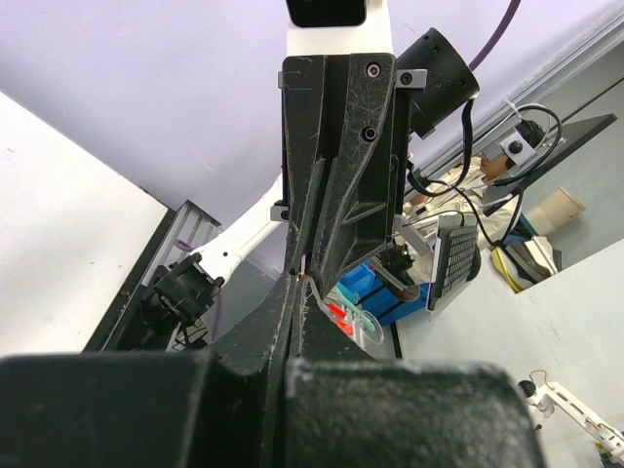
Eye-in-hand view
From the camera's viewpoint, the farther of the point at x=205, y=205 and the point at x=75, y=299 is the point at x=205, y=205.
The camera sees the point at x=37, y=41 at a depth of 655 mm.
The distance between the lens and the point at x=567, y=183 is 2851 mm.
